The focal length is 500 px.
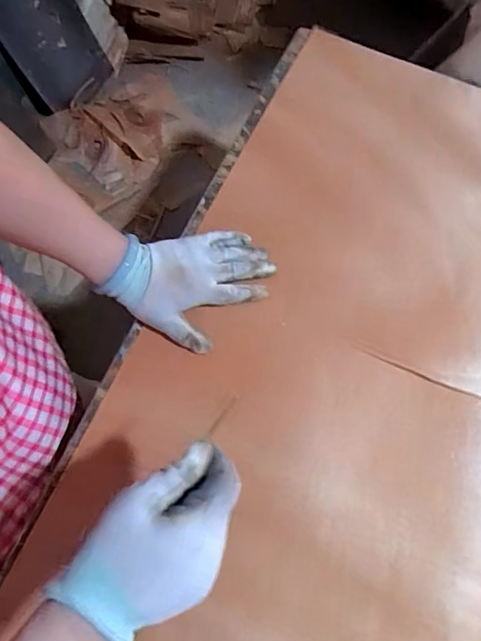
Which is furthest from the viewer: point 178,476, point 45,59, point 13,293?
point 45,59

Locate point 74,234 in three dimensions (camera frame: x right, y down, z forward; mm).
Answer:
(-159, -84, 485)

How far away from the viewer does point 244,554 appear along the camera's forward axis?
49.8 cm

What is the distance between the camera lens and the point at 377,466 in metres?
0.528

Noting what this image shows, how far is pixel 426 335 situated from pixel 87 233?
0.374 metres

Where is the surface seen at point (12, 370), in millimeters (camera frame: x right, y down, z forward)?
(-238, 52, 538)

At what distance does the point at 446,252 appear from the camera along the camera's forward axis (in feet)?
1.852

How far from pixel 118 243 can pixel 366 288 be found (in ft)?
0.913

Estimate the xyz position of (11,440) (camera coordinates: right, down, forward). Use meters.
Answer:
(-0.246, 0.129, 0.556)

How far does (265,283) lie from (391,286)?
0.146m

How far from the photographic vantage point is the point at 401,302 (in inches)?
21.63

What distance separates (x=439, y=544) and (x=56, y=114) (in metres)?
1.221

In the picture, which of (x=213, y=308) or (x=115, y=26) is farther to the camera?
(x=115, y=26)

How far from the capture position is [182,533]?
1.006 ft

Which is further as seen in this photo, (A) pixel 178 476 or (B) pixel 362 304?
(B) pixel 362 304

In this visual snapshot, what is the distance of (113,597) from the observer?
0.977 ft

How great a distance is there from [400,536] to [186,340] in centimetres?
29.9

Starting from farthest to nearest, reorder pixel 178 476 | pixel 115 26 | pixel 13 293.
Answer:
pixel 115 26 > pixel 13 293 > pixel 178 476

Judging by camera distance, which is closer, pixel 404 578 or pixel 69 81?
pixel 404 578

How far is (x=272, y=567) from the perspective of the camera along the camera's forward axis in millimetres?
494

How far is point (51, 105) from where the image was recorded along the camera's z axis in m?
1.212

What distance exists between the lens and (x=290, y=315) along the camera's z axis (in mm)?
574

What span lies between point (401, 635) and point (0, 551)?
0.430m
